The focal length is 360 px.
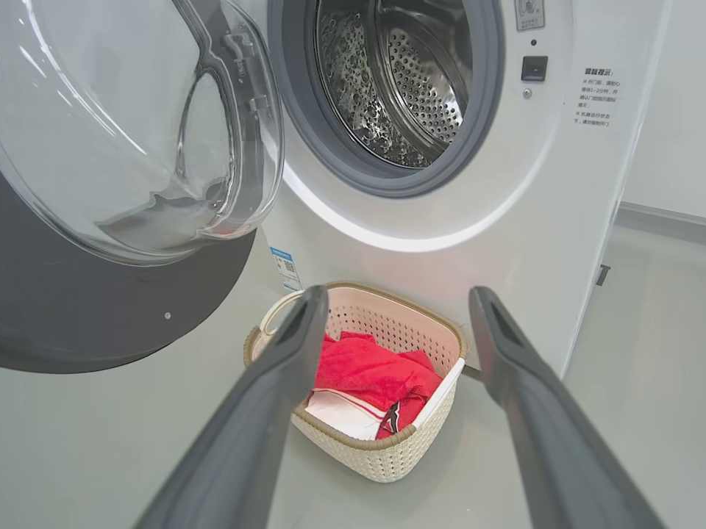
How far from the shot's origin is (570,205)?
1.189 feet

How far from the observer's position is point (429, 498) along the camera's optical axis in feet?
1.48

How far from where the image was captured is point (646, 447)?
1.469ft

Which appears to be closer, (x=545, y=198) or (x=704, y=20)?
(x=545, y=198)

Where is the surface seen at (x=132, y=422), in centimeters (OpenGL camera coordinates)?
(-38.3, -27.4, -62.4)

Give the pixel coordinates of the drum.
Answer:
(413,73)

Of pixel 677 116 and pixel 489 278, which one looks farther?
pixel 677 116

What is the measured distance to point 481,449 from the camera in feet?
1.63

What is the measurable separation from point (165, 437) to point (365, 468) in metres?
0.35

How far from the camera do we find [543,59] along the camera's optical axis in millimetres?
333

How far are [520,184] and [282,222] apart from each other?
42.5cm

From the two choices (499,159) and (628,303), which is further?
(628,303)

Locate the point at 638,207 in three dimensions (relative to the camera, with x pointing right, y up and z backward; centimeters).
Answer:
(72.1, 14.8, -86.0)

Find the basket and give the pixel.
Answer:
[385,458]

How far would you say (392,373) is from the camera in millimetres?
499

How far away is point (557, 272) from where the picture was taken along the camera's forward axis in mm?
407

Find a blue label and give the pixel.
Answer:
(286, 268)

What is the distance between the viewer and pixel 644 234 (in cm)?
88.4

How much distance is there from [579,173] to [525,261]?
12.1 cm

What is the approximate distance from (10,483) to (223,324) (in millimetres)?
422
